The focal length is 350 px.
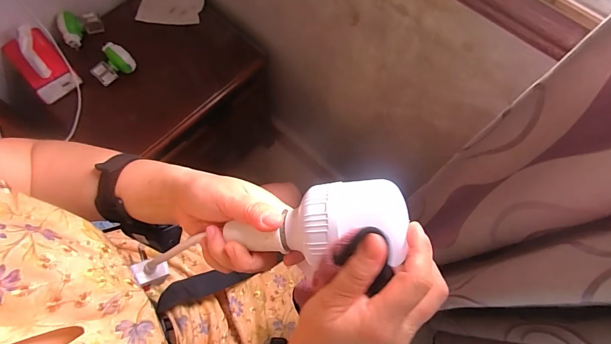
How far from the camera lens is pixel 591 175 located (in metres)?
0.306

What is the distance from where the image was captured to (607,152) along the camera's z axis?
0.944ft

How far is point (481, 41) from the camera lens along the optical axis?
18.02 inches

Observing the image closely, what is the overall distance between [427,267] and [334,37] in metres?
0.558

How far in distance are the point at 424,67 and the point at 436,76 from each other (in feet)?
0.074

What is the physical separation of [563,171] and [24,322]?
0.455 m

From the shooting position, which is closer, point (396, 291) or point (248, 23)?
point (396, 291)

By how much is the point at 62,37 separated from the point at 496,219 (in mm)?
929

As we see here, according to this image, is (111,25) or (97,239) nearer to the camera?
(97,239)

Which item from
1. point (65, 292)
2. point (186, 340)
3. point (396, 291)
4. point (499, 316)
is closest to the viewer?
point (396, 291)

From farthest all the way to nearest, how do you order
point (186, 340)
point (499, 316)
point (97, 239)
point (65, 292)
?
point (499, 316)
point (186, 340)
point (97, 239)
point (65, 292)

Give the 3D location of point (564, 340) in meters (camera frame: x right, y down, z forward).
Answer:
(0.351, 0.228, 0.480)

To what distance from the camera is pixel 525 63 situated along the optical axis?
1.400ft

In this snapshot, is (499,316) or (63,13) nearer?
(499,316)

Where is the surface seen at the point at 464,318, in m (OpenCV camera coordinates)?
(0.351, 0.322, 0.779)

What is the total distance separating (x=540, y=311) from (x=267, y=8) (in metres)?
0.779

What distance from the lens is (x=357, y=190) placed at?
0.266 meters

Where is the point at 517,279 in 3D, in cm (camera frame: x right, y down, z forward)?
(22.8, 11.6, 38.1)

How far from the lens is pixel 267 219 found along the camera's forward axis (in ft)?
0.859

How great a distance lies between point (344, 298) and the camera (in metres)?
0.231

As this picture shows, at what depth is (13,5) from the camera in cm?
73.0

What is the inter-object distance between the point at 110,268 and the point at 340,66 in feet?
1.934

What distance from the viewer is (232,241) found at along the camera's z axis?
0.281 metres
